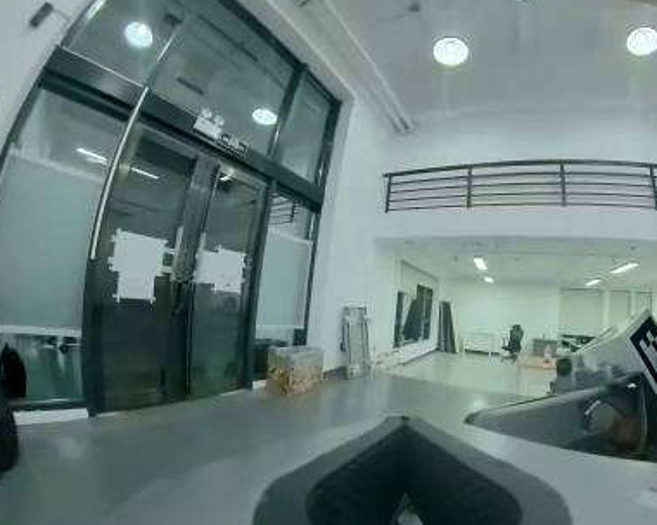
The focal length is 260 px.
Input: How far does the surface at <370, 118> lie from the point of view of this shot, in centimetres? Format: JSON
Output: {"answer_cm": 455.1}
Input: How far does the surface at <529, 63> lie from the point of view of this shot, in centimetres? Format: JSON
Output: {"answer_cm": 275.9}
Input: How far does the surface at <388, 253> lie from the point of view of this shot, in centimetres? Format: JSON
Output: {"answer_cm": 511.9}
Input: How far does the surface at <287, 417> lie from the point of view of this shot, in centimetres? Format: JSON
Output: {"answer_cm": 231.0}
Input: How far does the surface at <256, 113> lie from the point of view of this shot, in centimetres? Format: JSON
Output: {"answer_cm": 321.4}
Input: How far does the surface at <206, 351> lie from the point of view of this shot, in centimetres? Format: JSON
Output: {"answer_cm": 265.2}
